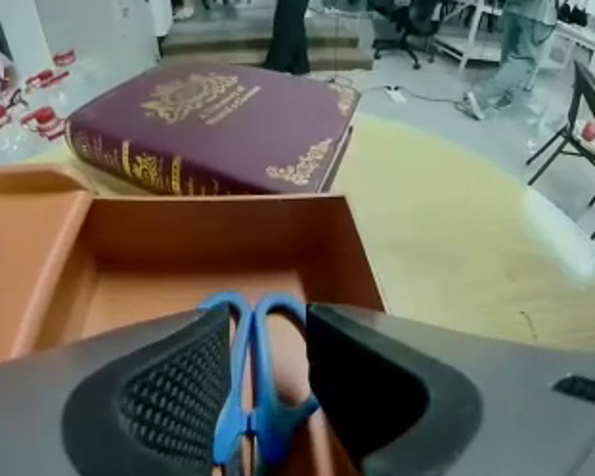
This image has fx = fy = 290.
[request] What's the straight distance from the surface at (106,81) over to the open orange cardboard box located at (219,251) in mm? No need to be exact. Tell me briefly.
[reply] 1617 millimetres or so.
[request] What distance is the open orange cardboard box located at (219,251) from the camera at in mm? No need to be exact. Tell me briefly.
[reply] 152 millimetres, roughly.
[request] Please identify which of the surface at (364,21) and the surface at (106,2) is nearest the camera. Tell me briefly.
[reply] Looks like the surface at (106,2).
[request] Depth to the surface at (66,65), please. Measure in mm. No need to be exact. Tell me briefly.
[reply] Maybe 931 millimetres.
